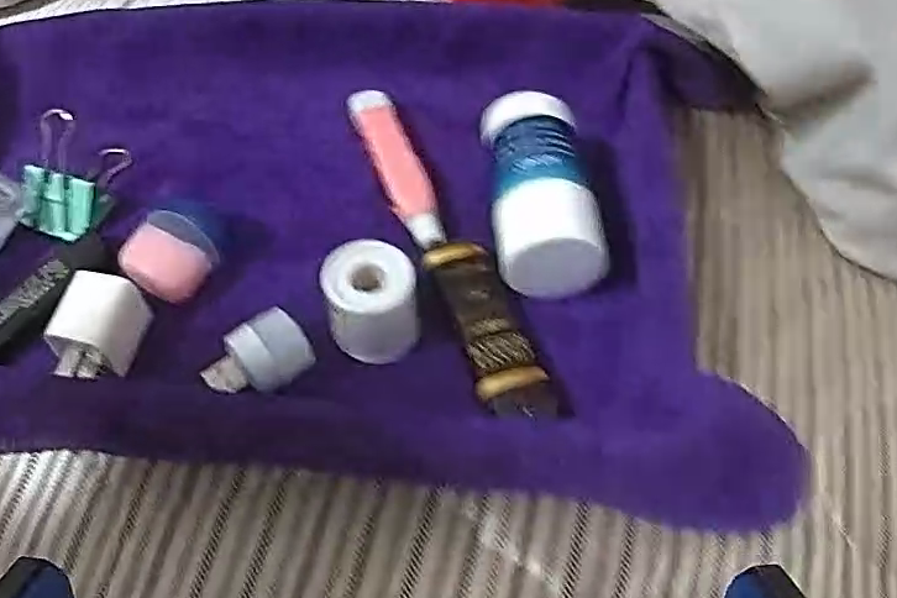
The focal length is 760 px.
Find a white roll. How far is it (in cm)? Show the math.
Pixel: (373, 281)
Endpoints: (366, 239), (372, 363)
Apparent size = sqrt((372 - 366)^2 + (363 - 239)^2) = 124 px
True size: about 4.1 cm
Depth = focal length * true size / apparent size = 760 * 4.1 / 124 = 25.1 cm
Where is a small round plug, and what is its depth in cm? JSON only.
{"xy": [272, 351], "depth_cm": 24.6}
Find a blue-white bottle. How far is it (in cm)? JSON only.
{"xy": [544, 194], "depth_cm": 25.2}
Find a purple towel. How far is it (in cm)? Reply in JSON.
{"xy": [262, 64], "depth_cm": 33.9}
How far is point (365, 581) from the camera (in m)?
0.23
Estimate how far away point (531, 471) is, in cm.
21.7
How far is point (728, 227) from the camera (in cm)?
29.3
